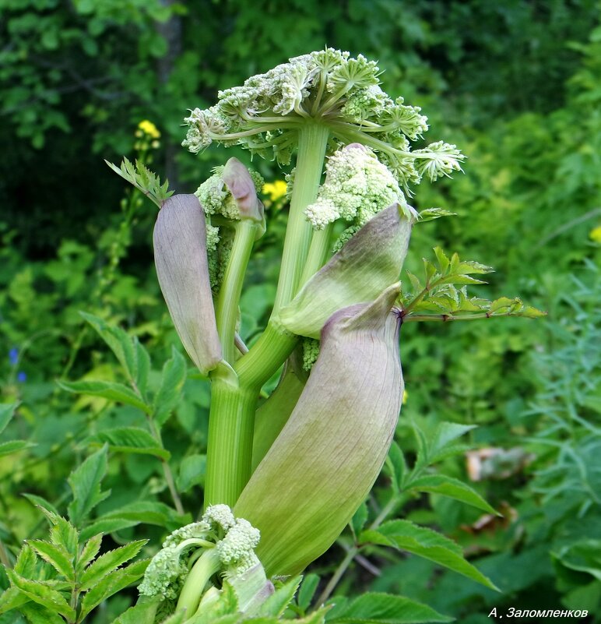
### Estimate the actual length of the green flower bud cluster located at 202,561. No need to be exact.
About 6cm

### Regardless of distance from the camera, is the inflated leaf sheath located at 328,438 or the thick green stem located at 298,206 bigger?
The inflated leaf sheath

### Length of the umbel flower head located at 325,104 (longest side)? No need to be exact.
About 14cm

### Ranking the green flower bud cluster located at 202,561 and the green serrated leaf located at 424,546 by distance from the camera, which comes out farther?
The green serrated leaf

